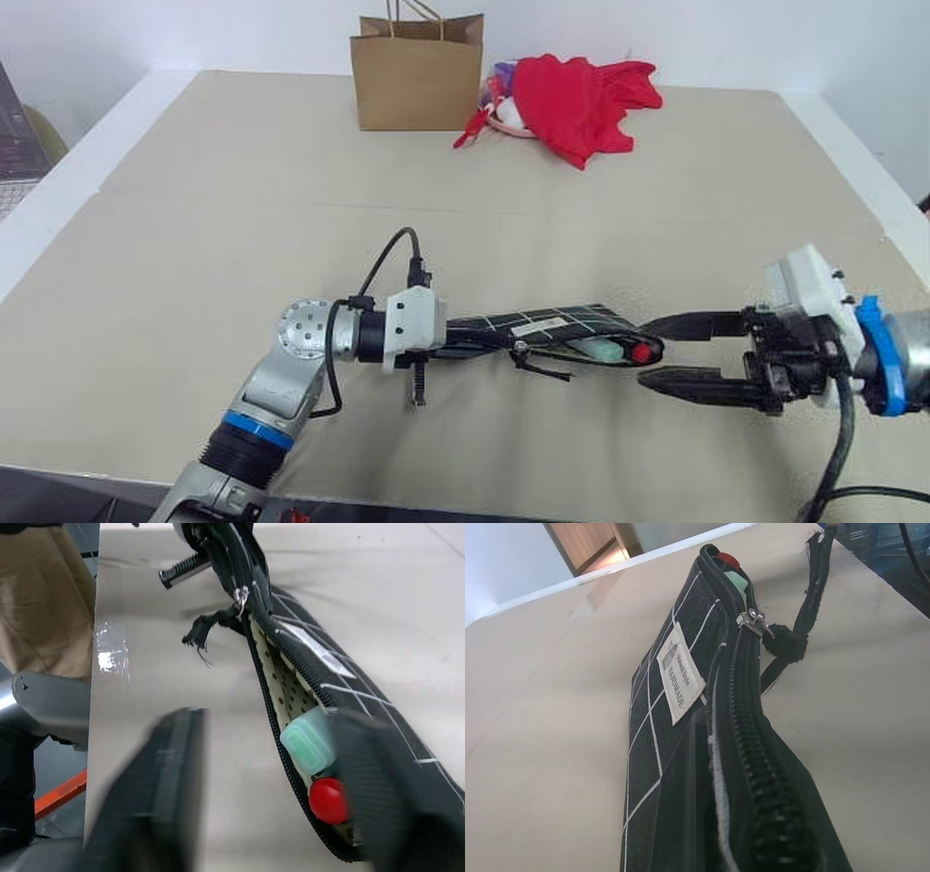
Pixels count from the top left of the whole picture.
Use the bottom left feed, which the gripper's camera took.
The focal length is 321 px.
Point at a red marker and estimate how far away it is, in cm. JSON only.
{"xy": [329, 799], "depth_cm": 11.8}
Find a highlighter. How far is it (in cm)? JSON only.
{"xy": [308, 742], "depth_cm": 12.9}
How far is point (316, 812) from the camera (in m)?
0.122
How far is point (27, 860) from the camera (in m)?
0.294
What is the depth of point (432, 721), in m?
0.232
